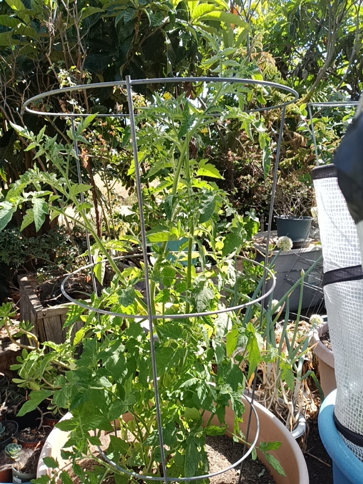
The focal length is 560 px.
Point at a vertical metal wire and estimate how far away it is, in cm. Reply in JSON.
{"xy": [263, 277], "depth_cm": 102.1}
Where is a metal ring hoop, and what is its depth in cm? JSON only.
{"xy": [159, 81], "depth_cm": 78.7}
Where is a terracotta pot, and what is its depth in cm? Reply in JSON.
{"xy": [324, 360], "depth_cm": 132.2}
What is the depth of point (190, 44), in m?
1.84
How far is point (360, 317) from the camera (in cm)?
86.5
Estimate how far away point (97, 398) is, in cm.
91.4
